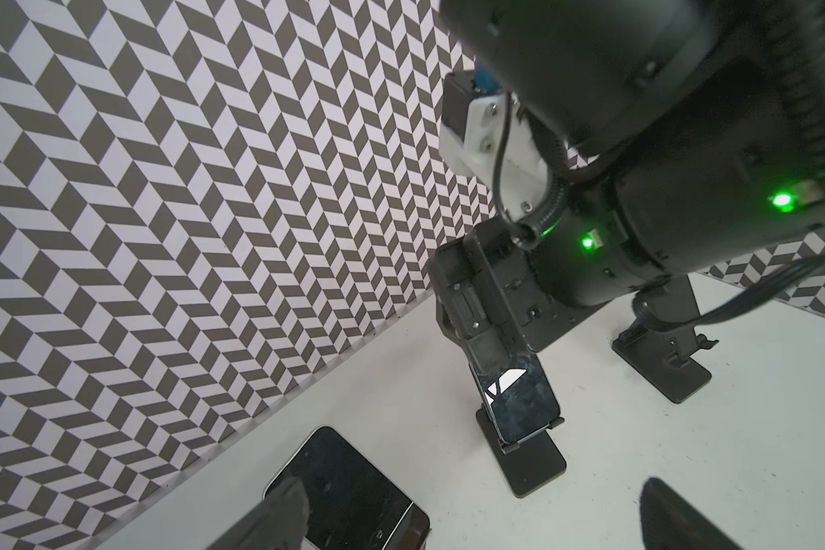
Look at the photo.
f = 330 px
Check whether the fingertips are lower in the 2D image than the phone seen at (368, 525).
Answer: No.
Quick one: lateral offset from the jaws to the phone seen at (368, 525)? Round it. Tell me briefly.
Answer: Something like 3 inches to the left.
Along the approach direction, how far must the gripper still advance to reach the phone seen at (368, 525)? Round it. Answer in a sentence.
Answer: I'd say 5 inches.
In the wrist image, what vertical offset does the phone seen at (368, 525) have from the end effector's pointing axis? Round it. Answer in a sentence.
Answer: The phone seen at (368, 525) is 9 inches down.
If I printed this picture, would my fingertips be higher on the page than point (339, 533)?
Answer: Yes.
